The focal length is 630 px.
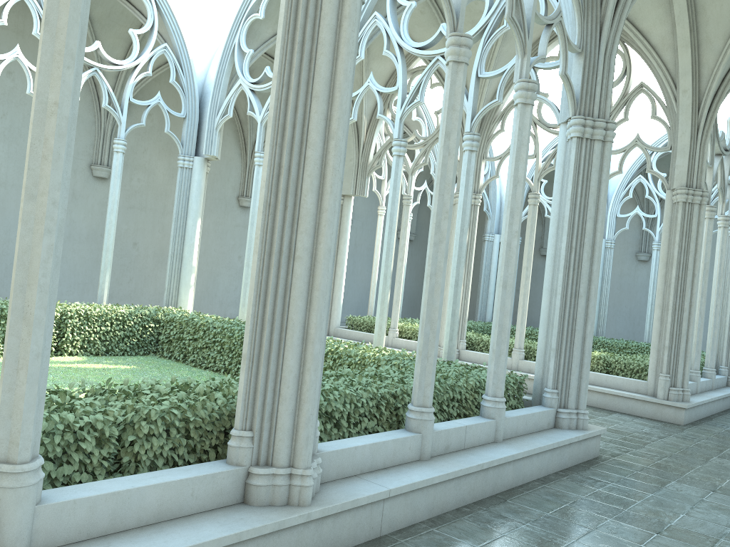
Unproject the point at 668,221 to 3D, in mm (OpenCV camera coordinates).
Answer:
(5433, -926, 11324)

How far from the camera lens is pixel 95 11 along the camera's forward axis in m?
14.4

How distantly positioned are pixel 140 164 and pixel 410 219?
7763mm

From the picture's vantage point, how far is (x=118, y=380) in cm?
893

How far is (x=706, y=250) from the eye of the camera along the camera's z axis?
12460 millimetres

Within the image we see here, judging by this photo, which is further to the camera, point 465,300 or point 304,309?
point 465,300

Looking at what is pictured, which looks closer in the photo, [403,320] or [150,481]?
[150,481]

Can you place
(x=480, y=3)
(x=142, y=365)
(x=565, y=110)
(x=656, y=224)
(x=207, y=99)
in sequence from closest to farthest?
(x=565, y=110) < (x=142, y=365) < (x=480, y=3) < (x=207, y=99) < (x=656, y=224)

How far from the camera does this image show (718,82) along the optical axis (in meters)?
10.9

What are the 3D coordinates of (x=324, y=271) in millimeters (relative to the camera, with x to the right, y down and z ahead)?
(-264, -11, 4073)

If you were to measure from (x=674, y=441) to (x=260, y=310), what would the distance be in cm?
768

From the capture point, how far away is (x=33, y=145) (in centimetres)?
297

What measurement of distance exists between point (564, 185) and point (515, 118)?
4.92ft

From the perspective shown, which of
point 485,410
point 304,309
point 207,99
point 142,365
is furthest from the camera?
point 207,99

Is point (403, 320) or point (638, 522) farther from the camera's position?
point (403, 320)

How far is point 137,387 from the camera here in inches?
186

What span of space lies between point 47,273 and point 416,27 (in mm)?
12168

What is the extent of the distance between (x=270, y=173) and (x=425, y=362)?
2299 millimetres

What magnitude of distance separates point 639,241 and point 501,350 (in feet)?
65.0

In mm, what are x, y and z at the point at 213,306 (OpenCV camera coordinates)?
(-4542, 994, 18954)

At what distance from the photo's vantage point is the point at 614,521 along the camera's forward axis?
5439mm

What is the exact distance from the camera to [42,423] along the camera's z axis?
310cm

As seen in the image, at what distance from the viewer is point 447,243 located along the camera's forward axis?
18.1 feet
